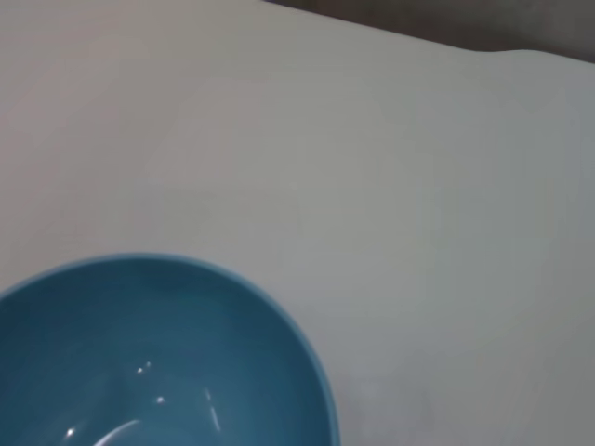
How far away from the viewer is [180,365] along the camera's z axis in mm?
263

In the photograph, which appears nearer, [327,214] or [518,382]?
[518,382]

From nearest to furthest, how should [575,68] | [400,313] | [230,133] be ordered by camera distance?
[400,313], [230,133], [575,68]

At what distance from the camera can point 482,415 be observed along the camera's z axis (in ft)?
0.880

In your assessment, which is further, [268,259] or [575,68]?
[575,68]

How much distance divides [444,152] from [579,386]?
0.175 m

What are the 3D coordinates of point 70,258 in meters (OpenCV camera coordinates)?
(-0.131, 0.019, 0.319)

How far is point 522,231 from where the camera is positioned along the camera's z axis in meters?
0.347

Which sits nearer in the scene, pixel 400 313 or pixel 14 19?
pixel 400 313

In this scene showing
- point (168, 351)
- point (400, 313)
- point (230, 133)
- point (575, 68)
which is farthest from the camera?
point (575, 68)

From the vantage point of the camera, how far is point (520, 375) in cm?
28.3

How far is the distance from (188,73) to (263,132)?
0.090 meters

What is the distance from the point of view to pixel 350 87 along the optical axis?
43.7 cm

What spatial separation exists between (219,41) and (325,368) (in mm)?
303

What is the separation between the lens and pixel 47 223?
1.098 feet

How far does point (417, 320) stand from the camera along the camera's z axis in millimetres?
302

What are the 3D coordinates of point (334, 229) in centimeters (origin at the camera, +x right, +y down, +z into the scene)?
(1.9, 0.3, 34.2)

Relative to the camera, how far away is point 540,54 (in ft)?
1.557

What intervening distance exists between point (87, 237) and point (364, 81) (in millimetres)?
240

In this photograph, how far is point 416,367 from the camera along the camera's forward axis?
0.930 ft

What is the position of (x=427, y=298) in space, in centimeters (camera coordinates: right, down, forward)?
(6.8, 4.1, 31.1)

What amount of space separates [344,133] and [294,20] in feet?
0.490

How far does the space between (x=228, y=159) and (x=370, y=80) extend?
0.141 metres
